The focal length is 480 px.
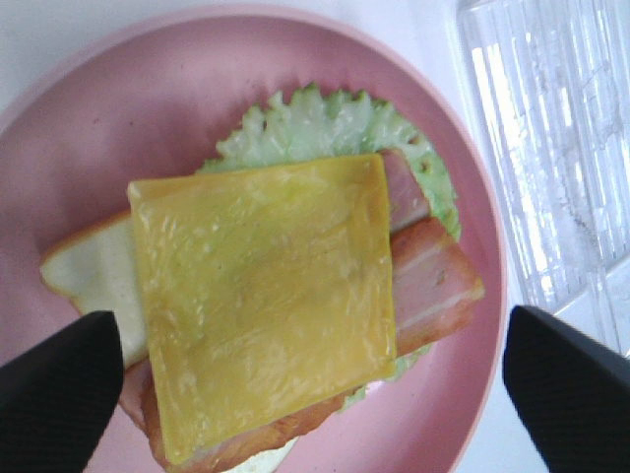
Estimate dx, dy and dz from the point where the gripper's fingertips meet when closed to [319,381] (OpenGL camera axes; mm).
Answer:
(2, -25, -45)

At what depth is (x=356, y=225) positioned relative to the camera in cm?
17.2

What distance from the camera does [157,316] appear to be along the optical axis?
0.14m

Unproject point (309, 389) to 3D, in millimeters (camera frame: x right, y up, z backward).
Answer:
(-1, -59, -164)

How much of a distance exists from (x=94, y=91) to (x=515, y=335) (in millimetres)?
133

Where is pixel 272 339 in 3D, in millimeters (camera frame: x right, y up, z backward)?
(-13, -40, -157)

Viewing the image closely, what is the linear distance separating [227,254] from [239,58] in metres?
0.07

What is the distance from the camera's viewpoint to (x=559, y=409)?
9.9 cm

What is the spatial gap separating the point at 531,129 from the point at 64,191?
22.3cm

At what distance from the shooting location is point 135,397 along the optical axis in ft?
0.49

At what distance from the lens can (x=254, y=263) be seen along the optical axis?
153 mm

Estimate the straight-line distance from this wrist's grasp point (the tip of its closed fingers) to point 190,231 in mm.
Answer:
50

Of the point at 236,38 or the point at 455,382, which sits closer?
the point at 236,38

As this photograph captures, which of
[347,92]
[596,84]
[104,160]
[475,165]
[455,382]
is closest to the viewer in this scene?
[104,160]

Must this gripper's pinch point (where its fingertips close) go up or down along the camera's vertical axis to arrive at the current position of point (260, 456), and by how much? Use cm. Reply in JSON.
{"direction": "down", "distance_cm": 5.3}

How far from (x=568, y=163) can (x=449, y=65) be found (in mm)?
97

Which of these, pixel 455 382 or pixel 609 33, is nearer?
pixel 455 382

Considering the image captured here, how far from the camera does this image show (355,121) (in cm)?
17.6

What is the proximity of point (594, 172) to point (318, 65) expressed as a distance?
20.0 centimetres

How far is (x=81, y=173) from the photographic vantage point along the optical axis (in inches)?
6.04

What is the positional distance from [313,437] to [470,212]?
4.53 inches

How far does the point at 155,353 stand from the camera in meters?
0.14

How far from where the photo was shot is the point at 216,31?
15.1cm

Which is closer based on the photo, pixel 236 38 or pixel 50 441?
pixel 50 441

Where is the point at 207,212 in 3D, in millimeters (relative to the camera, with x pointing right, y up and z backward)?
(-32, 1, -145)

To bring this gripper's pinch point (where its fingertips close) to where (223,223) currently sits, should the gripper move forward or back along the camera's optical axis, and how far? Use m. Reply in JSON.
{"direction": "forward", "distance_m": 0.027}

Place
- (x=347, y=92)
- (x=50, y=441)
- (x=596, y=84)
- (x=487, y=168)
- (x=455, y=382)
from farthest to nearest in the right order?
1. (x=596, y=84)
2. (x=487, y=168)
3. (x=455, y=382)
4. (x=347, y=92)
5. (x=50, y=441)
